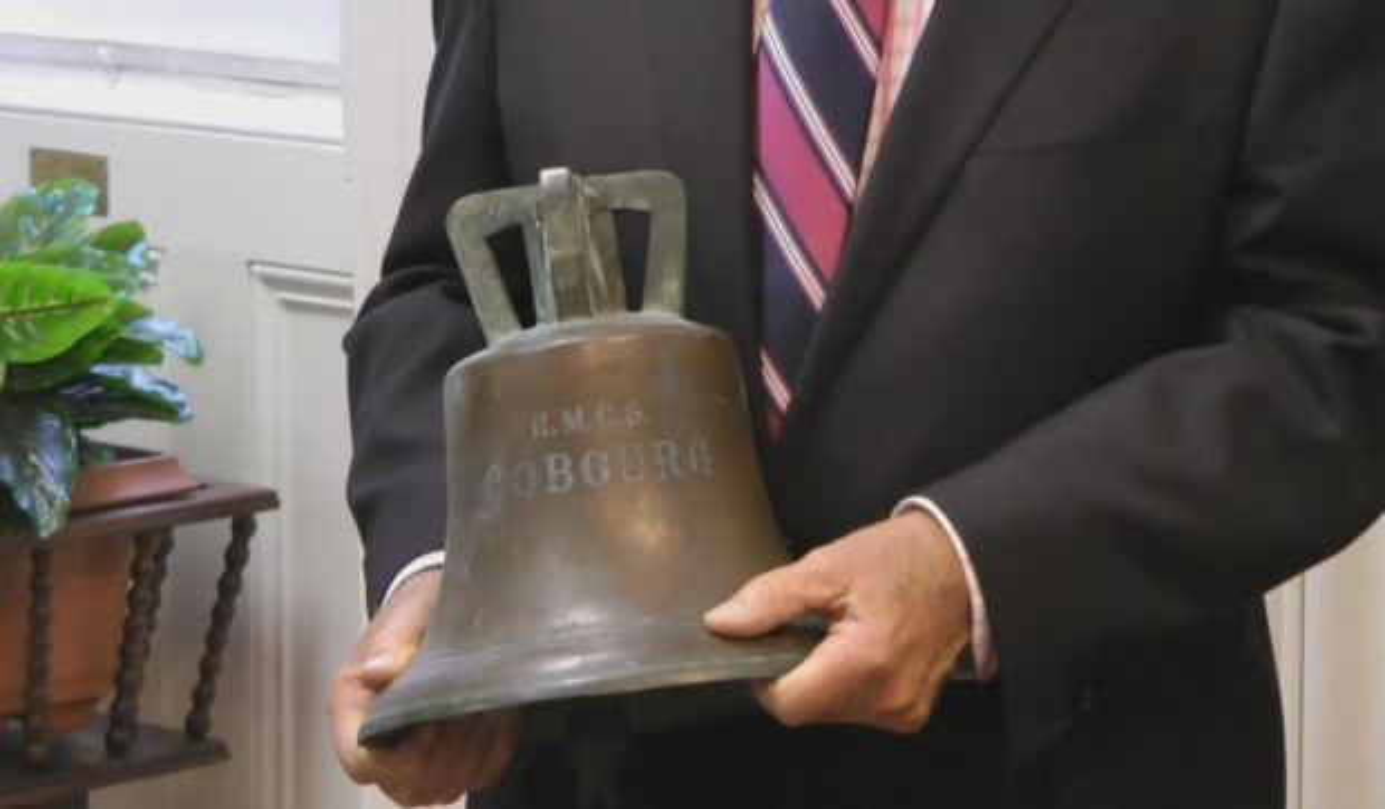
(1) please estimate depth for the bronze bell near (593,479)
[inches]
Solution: ~85 inches
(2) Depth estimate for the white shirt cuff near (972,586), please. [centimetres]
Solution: ~220 centimetres
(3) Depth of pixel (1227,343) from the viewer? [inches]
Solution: ~90 inches
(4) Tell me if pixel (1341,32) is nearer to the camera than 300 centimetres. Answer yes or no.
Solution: Yes
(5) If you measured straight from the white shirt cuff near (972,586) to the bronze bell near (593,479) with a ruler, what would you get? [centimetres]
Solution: ~21 centimetres
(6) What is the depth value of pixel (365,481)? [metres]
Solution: ~2.47 metres
